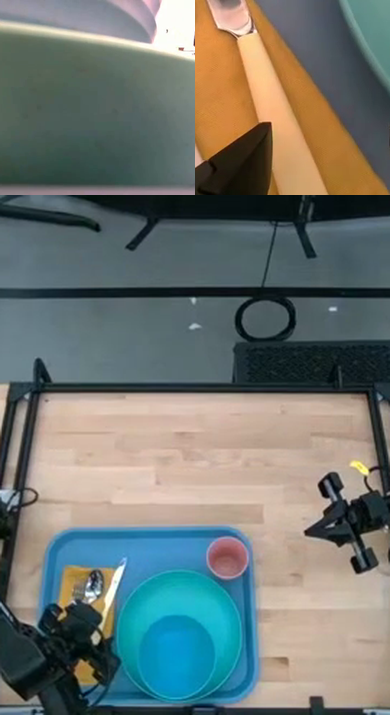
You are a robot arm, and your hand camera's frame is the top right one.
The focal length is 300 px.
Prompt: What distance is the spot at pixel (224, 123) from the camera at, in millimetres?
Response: 124 millimetres.

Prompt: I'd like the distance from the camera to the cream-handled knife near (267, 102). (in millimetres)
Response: 117 millimetres.

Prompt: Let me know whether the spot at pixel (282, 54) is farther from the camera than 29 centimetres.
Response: No.

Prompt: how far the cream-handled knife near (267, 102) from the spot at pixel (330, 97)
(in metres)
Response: 0.035 metres.

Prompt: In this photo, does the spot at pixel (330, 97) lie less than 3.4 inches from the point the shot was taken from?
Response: No.

